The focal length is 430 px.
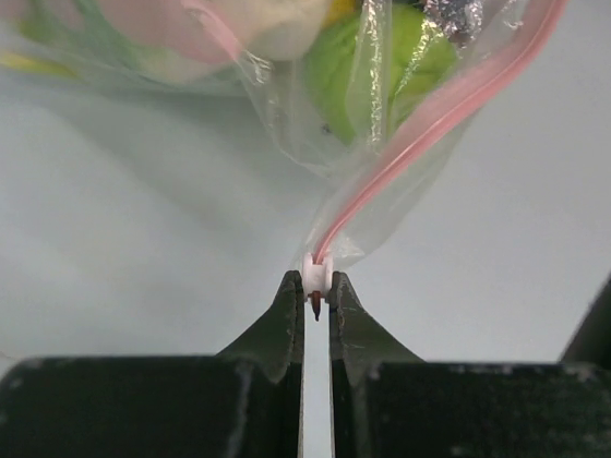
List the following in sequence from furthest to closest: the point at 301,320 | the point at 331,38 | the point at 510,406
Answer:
1. the point at 331,38
2. the point at 301,320
3. the point at 510,406

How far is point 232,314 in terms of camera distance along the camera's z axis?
267mm

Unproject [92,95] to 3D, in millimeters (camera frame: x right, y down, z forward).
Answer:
(-131, -82, 267)

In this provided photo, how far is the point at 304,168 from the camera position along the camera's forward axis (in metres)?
0.271

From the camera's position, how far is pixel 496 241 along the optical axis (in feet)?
0.918

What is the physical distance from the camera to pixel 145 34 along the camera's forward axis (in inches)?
7.04

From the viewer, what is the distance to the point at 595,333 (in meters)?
0.283

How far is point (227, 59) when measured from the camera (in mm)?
180

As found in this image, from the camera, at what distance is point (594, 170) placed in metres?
0.286

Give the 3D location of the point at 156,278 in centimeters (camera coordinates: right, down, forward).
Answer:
(-9.1, 3.1, 26.5)

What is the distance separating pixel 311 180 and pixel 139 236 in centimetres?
11.2

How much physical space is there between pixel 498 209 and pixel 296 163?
0.455 feet

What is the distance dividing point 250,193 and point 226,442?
0.802 ft

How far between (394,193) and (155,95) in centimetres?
16.2

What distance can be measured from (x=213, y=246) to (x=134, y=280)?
0.051 metres

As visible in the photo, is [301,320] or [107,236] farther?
[107,236]

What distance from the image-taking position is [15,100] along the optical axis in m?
0.264

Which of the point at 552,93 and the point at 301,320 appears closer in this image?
the point at 301,320

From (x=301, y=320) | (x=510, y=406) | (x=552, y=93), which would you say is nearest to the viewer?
(x=510, y=406)

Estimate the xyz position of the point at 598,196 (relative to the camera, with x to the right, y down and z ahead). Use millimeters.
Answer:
(204, -22, 286)

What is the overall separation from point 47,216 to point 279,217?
0.459ft

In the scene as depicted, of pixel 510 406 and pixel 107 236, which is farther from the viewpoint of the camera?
pixel 107 236

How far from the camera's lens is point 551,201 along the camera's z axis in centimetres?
28.4
